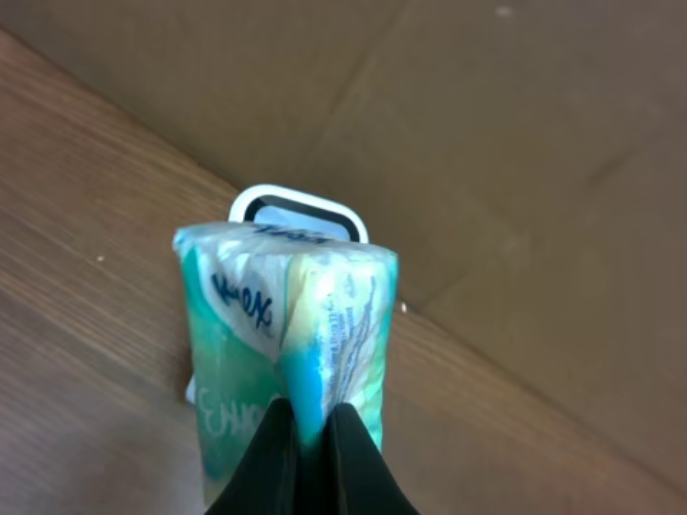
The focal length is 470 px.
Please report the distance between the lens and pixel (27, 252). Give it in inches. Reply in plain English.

The range from the camera to pixel (27, 252) is 11.0 inches.

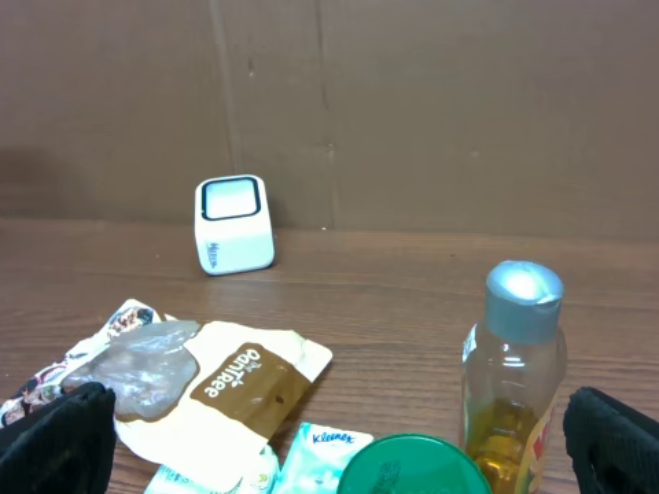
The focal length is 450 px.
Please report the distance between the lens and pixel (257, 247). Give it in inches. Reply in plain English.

The range from the camera to pixel (257, 247) is 21.3 inches.

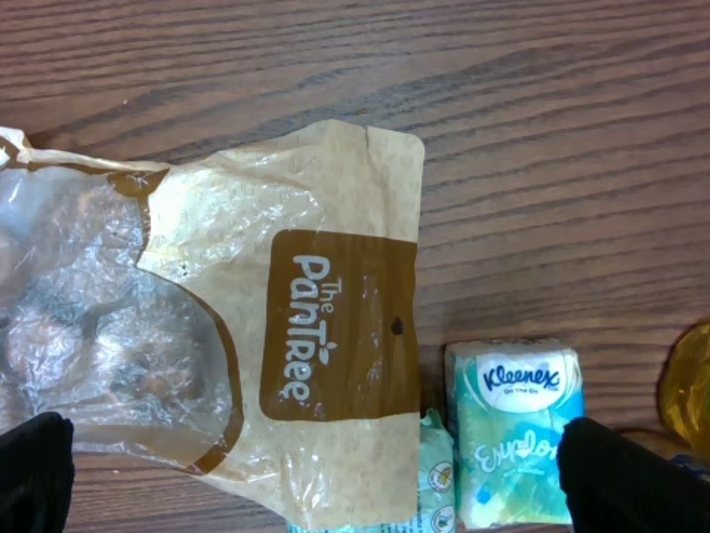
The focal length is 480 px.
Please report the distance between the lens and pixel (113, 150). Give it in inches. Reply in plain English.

The range from the camera to pixel (113, 150) is 7.9 inches.

